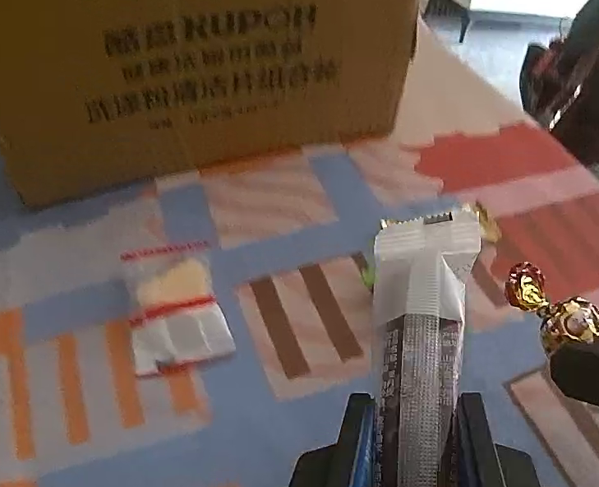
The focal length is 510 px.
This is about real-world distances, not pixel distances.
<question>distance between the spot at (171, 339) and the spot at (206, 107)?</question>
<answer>12.0cm</answer>
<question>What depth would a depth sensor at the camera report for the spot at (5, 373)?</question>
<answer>19.2cm</answer>
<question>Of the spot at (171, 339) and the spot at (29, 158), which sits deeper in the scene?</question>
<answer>the spot at (29, 158)</answer>
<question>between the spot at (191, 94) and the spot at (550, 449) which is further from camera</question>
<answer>the spot at (191, 94)</answer>
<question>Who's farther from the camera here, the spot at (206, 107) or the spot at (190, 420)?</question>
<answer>the spot at (206, 107)</answer>
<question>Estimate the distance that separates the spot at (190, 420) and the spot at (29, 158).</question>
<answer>15.8cm</answer>
